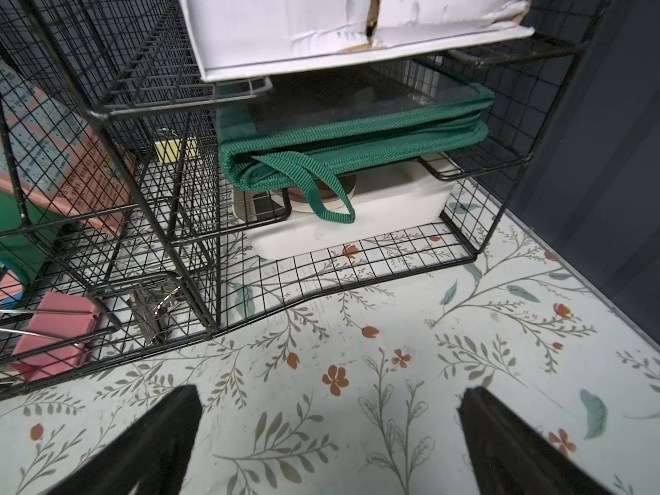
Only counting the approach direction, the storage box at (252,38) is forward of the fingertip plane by 7.8 cm.
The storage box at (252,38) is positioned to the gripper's left.
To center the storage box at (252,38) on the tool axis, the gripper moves 3.6 cm to the left and 10.8 cm up.
